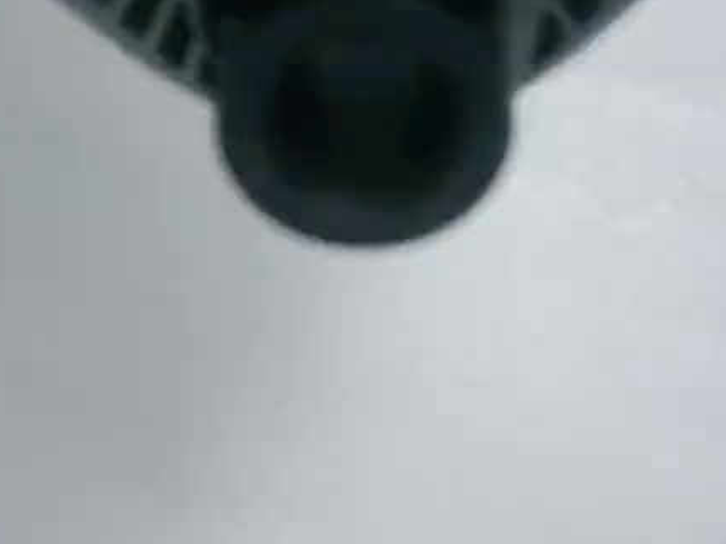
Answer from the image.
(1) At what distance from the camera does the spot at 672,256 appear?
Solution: Its depth is about 17.9 cm.
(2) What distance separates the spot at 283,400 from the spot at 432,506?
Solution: About 4.3 cm, straight-line.
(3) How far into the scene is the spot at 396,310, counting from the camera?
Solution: Depth: 18.2 cm.
